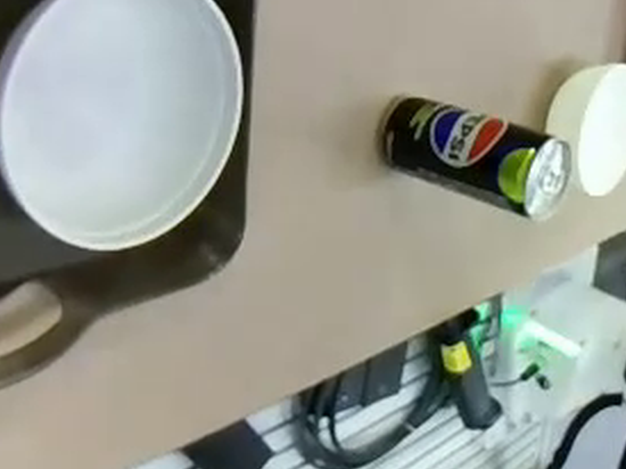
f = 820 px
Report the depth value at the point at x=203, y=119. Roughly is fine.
approx. 38 centimeters
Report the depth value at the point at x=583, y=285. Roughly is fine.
approx. 100 centimeters
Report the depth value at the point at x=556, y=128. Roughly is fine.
approx. 61 centimeters
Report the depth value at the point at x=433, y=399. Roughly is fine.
approx. 87 centimeters
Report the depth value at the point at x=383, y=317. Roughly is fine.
approx. 56 centimeters
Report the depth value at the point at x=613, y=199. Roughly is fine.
approx. 76 centimeters
